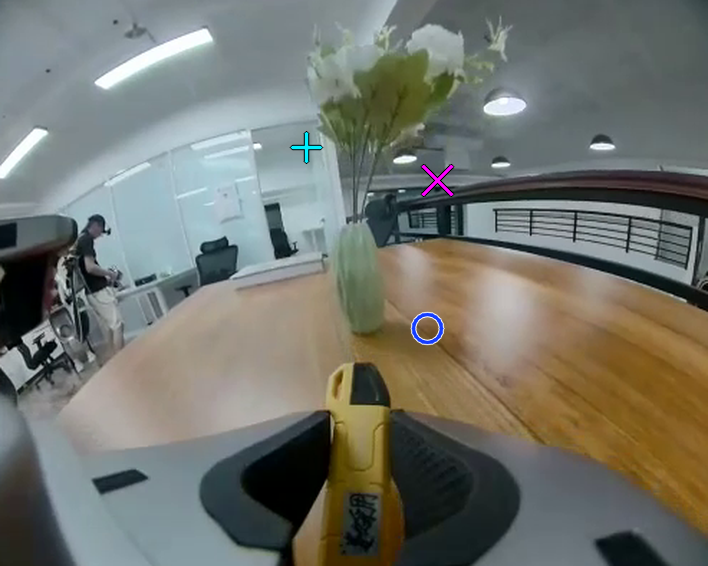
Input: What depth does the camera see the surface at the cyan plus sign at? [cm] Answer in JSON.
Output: {"result_cm": 312}
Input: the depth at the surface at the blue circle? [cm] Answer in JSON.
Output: {"result_cm": 27}
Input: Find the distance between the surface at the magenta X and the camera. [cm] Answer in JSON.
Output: {"result_cm": 631}
